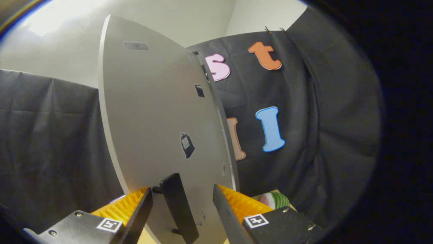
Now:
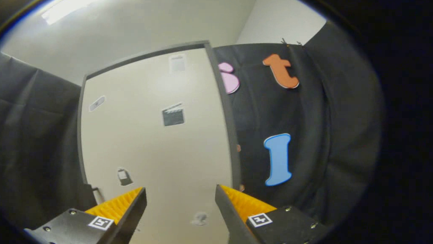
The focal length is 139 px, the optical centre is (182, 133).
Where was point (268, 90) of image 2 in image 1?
[254, 73]
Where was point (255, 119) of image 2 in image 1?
[246, 98]
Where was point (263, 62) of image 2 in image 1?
[248, 50]
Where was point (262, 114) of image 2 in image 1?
[252, 93]
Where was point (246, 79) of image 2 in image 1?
[235, 66]
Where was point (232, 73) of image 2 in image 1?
[223, 62]
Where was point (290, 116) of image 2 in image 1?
[276, 92]
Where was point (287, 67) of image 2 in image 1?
[270, 52]
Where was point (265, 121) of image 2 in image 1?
[255, 99]
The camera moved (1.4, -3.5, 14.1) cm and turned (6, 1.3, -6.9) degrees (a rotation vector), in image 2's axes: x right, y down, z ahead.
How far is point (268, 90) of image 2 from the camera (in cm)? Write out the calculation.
In image 1: (254, 73)
Lens distortion: too large to triangulate
Depth by eye ~ 62.8 cm
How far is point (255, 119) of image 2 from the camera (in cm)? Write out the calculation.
In image 1: (246, 98)
Lens distortion: too large to triangulate
Depth by eye ~ 65.7 cm
